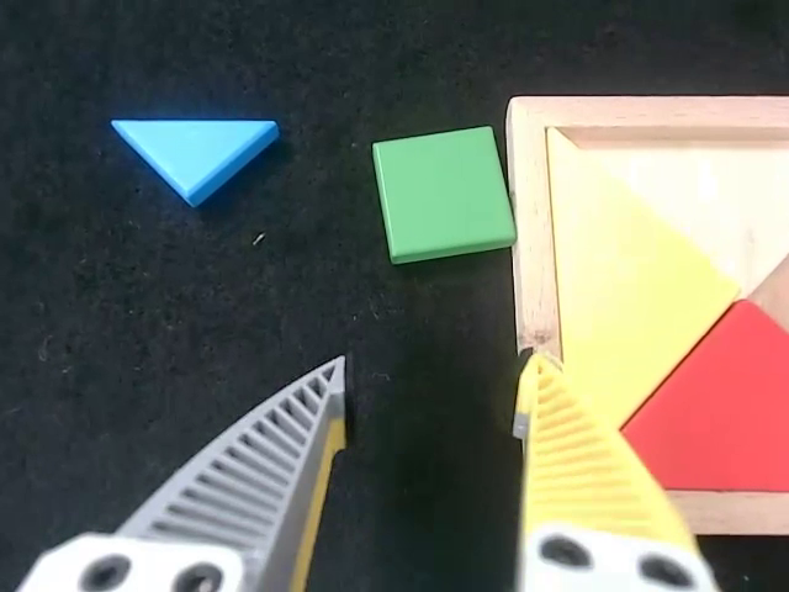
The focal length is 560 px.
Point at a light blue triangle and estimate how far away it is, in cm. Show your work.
Location: (195, 147)
Edge pixels: (195, 120), (195, 206)
Size in the image = 206 − 120 = 86 px
True size ≈ 2.5 cm
Depth = focal length × true size ÷ size in the image = 560 × 2.5 ÷ 86 = 16.3 cm
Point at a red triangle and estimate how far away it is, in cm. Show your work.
Location: (729, 395)
Edge pixels: (705, 334), (705, 490)
Size in the image = 490 − 334 = 156 px
True size ≈ 3.9 cm
Depth = focal length × true size ÷ size in the image = 560 × 3.9 ÷ 156 = 14.0 cm
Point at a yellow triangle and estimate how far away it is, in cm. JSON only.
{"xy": [630, 308], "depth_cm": 14.5}
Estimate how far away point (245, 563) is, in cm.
7.2
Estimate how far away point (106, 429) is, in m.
0.148
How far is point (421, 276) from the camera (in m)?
0.158
